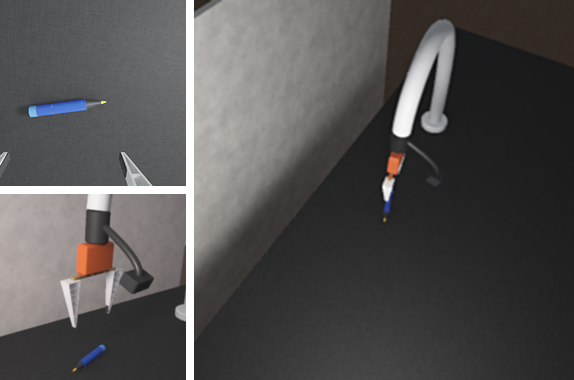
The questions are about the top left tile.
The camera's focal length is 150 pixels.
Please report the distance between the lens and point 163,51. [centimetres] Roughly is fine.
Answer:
About 21 cm
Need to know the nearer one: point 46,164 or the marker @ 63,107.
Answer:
The marker @ 63,107
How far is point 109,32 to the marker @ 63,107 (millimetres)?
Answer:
About 115 mm
